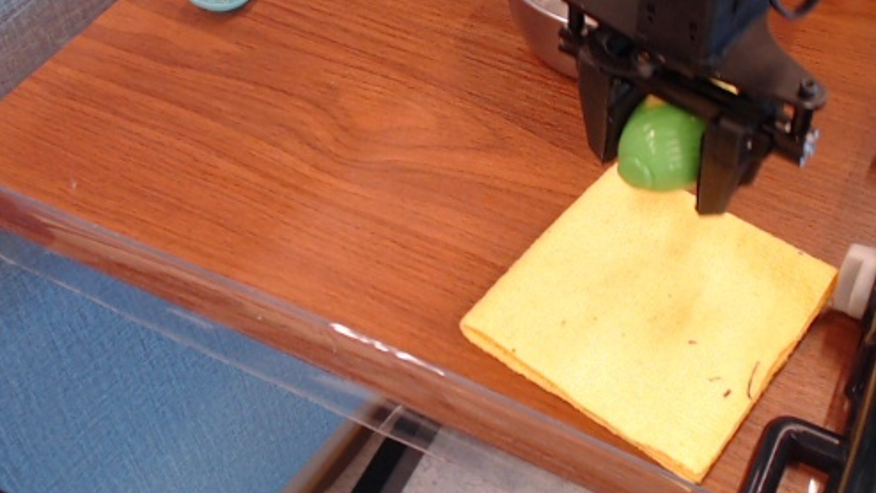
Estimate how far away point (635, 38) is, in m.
0.368
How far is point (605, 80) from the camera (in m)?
0.385
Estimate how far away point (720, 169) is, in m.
0.372
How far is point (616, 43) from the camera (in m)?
0.386
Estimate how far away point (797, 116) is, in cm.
35.2
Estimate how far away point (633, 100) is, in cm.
41.1
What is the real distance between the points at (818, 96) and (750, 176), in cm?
6.2
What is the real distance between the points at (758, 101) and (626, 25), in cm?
5.2
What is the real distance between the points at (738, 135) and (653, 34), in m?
0.044
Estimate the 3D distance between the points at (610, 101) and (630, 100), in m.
0.016
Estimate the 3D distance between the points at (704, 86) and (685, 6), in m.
0.042
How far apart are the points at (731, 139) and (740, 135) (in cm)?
0.4
